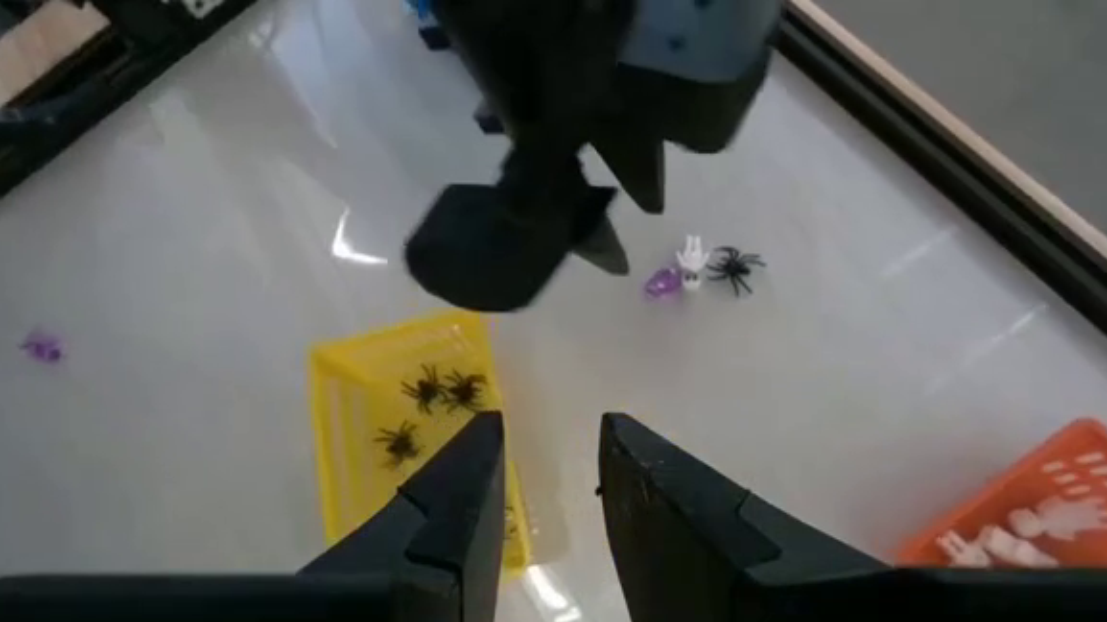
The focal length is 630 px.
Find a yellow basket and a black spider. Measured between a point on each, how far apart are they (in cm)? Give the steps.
Yellow basket: pixel (363, 365), depth: about 40.1 cm
Black spider: pixel (730, 269), depth: about 38.7 cm
Difference across the image: about 23.8 cm
Depth difference = 40.1 - 38.7 = 1.4 cm
Distance = sqrt(difference across the image^2 + depth difference^2) = sqrt(23.8^2 + 1.4^2) = 23.8 cm
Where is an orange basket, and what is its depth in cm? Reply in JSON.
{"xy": [1071, 469], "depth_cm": 30.0}
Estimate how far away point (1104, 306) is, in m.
0.328
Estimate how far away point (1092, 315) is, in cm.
33.3
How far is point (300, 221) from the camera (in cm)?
48.1
